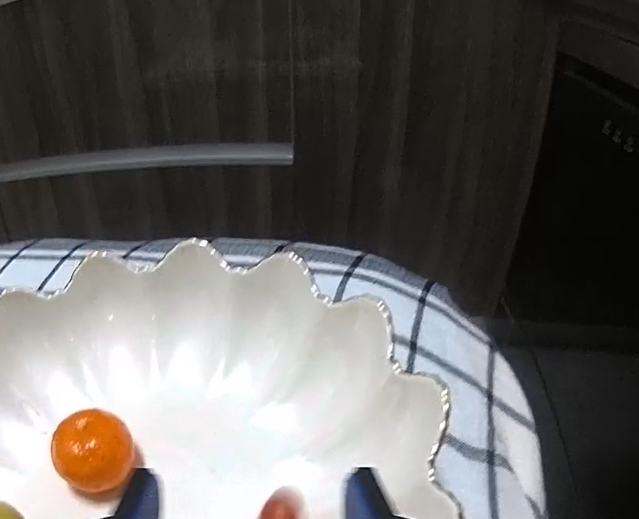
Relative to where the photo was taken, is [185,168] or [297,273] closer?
[297,273]

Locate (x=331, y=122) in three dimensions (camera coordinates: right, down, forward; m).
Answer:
(0.023, -0.222, 0.749)

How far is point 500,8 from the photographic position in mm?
628

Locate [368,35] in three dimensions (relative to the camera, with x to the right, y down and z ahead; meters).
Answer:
(0.082, -0.342, 0.667)

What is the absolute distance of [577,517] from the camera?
50.1 centimetres

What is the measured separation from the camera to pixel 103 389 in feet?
0.863

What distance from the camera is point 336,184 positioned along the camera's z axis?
2.665 feet

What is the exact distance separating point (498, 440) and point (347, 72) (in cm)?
60.1

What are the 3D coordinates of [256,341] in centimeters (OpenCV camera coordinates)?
(-3.7, 4.8, 27.3)

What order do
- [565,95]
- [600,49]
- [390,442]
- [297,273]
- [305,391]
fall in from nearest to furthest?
[390,442] < [305,391] < [297,273] < [600,49] < [565,95]

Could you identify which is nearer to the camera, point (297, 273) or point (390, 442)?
point (390, 442)

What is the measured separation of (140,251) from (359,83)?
1.535 feet

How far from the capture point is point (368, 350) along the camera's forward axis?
234mm

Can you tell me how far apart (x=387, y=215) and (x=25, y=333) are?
67.4 cm

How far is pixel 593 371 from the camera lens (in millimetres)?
555

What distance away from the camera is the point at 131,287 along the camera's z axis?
282 mm

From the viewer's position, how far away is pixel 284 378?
25.9cm

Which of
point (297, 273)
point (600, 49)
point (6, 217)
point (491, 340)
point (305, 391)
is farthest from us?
point (6, 217)

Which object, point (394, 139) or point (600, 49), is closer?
point (600, 49)

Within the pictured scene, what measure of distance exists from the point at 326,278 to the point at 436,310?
0.088m

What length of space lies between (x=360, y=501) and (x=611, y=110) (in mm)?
589

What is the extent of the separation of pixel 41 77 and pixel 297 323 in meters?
0.710

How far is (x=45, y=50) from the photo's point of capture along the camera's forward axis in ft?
2.132
